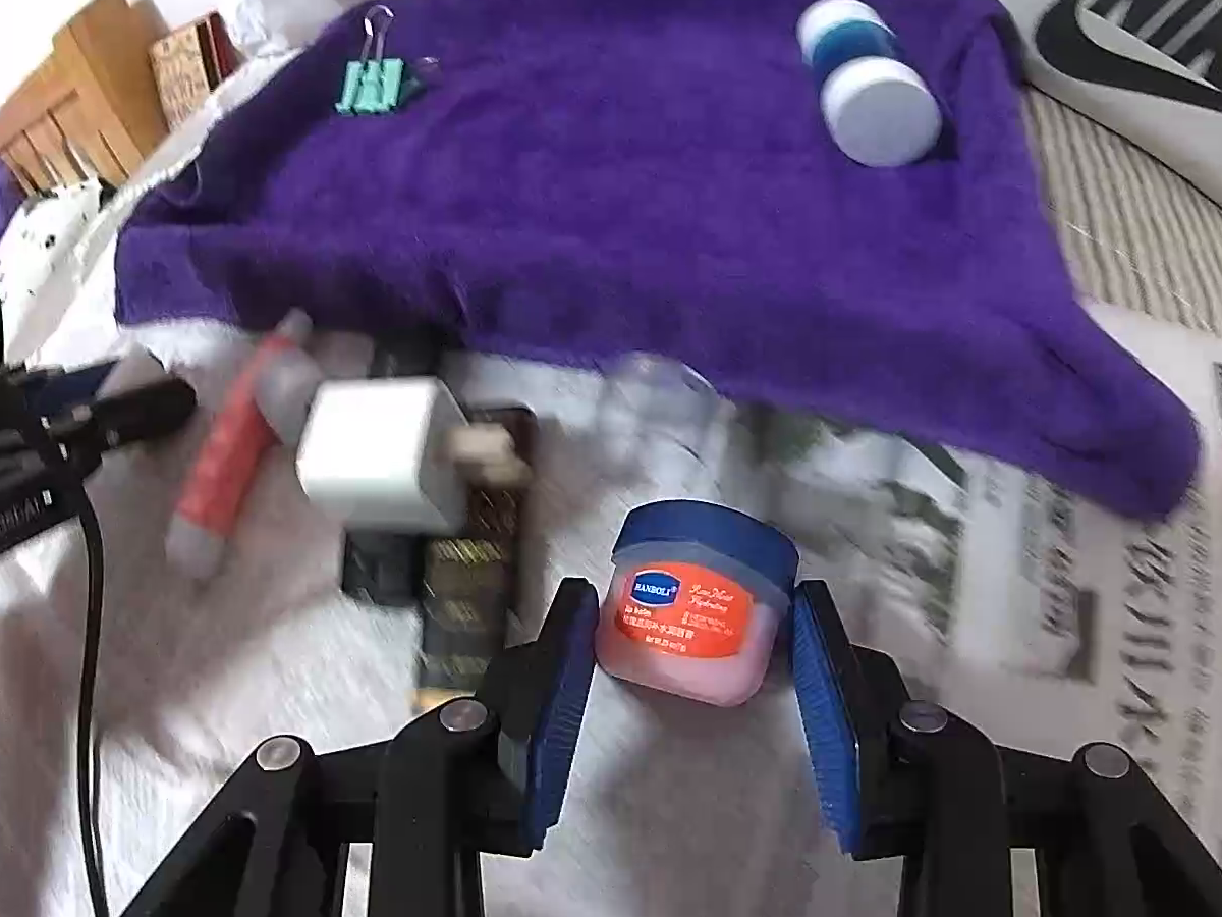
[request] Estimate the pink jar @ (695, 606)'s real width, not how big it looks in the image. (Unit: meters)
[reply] around 0.032 m
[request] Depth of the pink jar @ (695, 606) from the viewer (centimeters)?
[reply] around 10.9 cm
